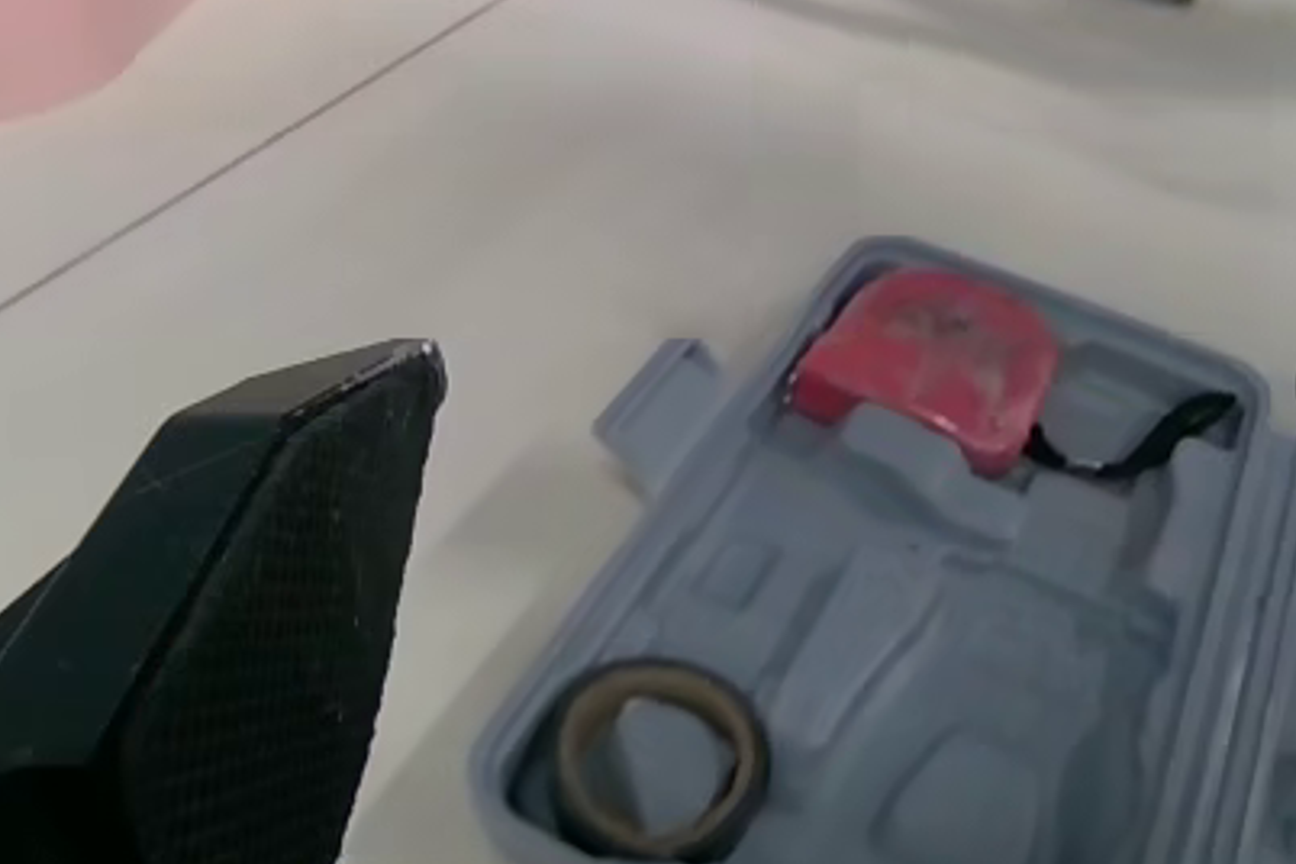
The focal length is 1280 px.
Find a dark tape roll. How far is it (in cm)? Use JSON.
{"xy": [601, 691], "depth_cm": 25.3}
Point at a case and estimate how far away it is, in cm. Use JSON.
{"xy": [1100, 804], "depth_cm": 24.9}
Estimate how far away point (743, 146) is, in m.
0.431
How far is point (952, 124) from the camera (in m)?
0.452
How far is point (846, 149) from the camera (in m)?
0.434
